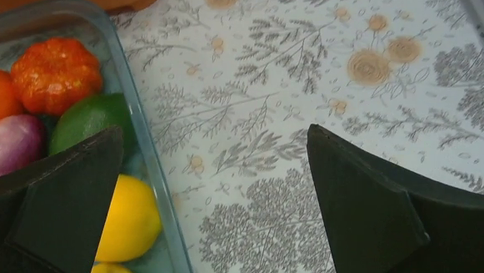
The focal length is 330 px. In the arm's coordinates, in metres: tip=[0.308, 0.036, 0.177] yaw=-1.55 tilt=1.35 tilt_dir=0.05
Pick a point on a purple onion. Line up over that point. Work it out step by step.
Purple onion: pixel (9, 144)
Where the gripper would land: (243, 195)
Gap right in the picture ≈ -0.179 m
Gap up in the picture ≈ 0.030 m
Picture right, in the arm's axes = (cos(yaw), sin(yaw)) = (cos(-1.55), sin(-1.55)) = (0.021, -1.000)
Picture up, in the arm's axes = (-sin(yaw), cos(yaw)) = (1.000, 0.021)
Move = gap right · picture right + gap up · picture up = -0.179 · (0.021, -1.000) + 0.030 · (1.000, 0.021) = (0.026, 0.180) m
New position = tip + move = (0.308, 0.036) + (0.026, 0.180) = (0.334, 0.216) m
Length of the move = √(0.026² + 0.180²) = 0.182 m
Already lined up (within 0.02 m)? 0.182 ≥ 0.02, so no
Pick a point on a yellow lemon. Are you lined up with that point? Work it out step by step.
Yellow lemon: pixel (132, 225)
Where the gripper would land: (243, 195)
Gap right in the picture ≈ -0.077 m
Gap up in the picture ≈ -0.029 m
Picture right, in the arm's axes = (cos(yaw), sin(yaw)) = (cos(-1.55), sin(-1.55)) = (0.021, -1.000)
Picture up, in the arm's axes = (-sin(yaw), cos(yaw)) = (1.000, 0.021)
Move = gap right · picture right + gap up · picture up = -0.077 · (0.021, -1.000) + (-0.029) · (1.000, 0.021) = (-0.031, 0.076) m
New position = tip + move = (0.308, 0.036) + (-0.031, 0.076) = (0.277, 0.112) m
Length of the move = √((-0.031)² + 0.076²) = 0.082 m
Lined up (within 0.02 m)? 0.082 ≥ 0.02, so no
